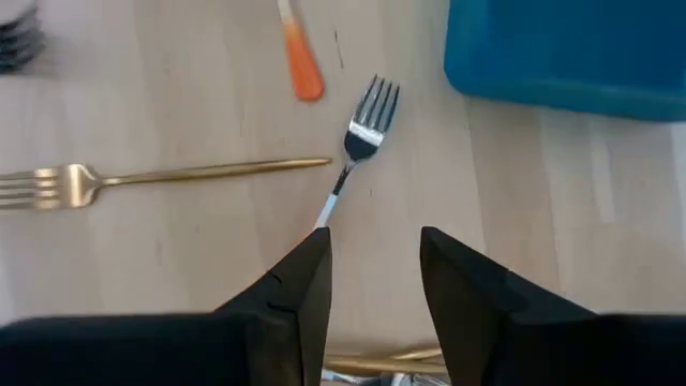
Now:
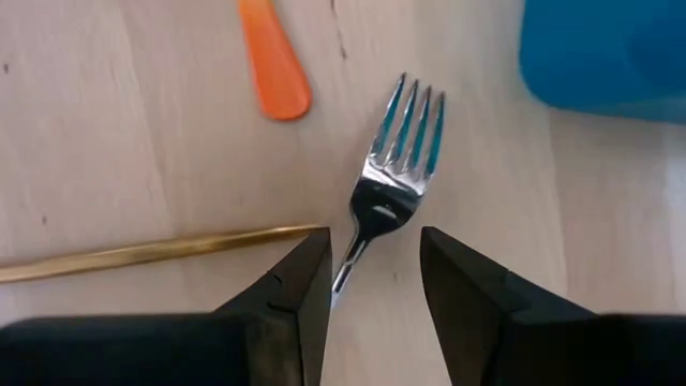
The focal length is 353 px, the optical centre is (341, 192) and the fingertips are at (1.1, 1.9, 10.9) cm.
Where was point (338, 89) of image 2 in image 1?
[337, 84]
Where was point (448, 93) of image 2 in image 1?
[402, 87]
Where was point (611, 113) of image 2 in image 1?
[500, 99]
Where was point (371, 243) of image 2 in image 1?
[354, 170]
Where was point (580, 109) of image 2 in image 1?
[481, 97]
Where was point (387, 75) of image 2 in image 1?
[366, 77]
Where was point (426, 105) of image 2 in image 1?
[387, 92]
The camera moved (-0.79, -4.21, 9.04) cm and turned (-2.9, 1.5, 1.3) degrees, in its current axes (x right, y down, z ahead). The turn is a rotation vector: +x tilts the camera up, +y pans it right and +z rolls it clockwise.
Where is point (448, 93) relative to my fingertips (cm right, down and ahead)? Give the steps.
In image 1: (402, 87)
Lens distortion: small
With the camera's turn undone = (402, 87) rotated by (2.9, -1.5, -1.3) degrees = (391, 66)
Parallax in x = 391 − 448 = -57 px
Pixels from centre = 391 − 341 = 50 px
Depth = (focal length × move right − pixels from centre × move ahead) ÷ parallax = (353 × (-0.79) − 50 × 9.04) ÷ (-57) = (-278.87 − 452) ÷ (-57) = -730.87 ÷ (-57) = 12.8 cm
Right of the camera = (x − centre x) × depth ÷ focal length = (448 − 341) × 12.8 ÷ 353 = 3.9 cm
Down from the camera = (y − centre y) × depth ÷ focal length = (93 − 192) × 12.8 ÷ 353 = -3.6 cm
From the fingertips = (right, down, depth) − fingertips = (3.9, -3.6, 12.8) − (1.1, 1.9, 10.9) = (2.8, -5.5, 1.9) cm
Between the fingers? no
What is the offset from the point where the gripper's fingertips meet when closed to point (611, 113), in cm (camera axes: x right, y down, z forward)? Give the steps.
In image 1: (500, 99)
Lens distortion: small
With the camera's turn undone = (500, 99) rotated by (2.9, -1.5, -1.3) degrees = (489, 77)
Parallax in x = 489 − 611 = -122 px
Pixels from centre = 489 − 341 = 148 px
Depth = (focal length × move right − pixels from centre × move ahead) ÷ parallax = (353 × (-0.79) − 148 × 9.04) ÷ (-122) = (-278.87 − 1337.92) ÷ (-122) = -1616.79 ÷ (-122) = 13.3 cm
Right of the camera = (x − centre x) × depth ÷ focal length = (611 − 341) × 13.3 ÷ 353 = 10.2 cm
Down from the camera = (y − centre y) × depth ÷ focal length = (113 − 192) × 13.3 ÷ 353 = -3.0 cm
From the fingertips = (right, down, depth) − fingertips = (10.2, -3.0, 13.3) − (1.1, 1.9, 10.9) = (9.1, -4.9, 2.4) cm
Between the fingers? no
